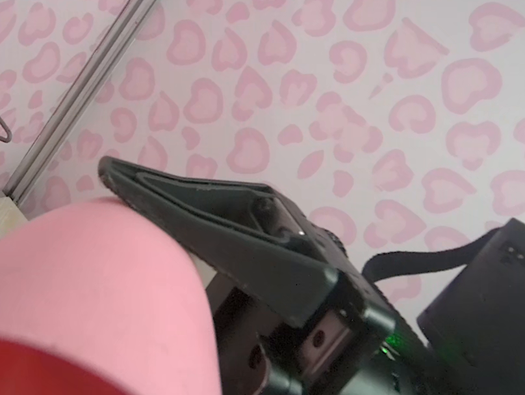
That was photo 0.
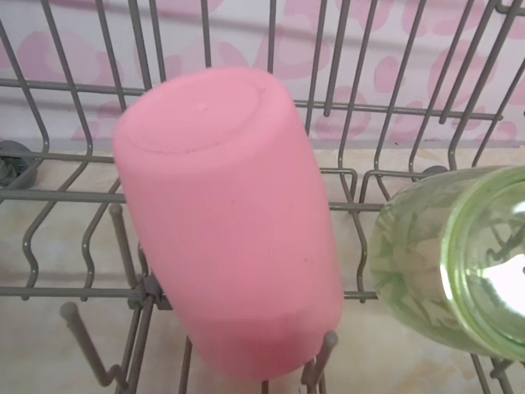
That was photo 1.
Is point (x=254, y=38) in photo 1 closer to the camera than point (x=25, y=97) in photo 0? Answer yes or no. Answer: Yes.
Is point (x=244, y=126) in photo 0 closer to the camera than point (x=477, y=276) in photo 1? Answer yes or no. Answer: No.
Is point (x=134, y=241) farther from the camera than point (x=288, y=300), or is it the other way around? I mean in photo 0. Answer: Point (x=288, y=300).
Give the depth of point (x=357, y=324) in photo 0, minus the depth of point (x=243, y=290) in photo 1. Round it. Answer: 2cm.
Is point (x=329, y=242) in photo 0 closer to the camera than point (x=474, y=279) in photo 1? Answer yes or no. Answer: No.
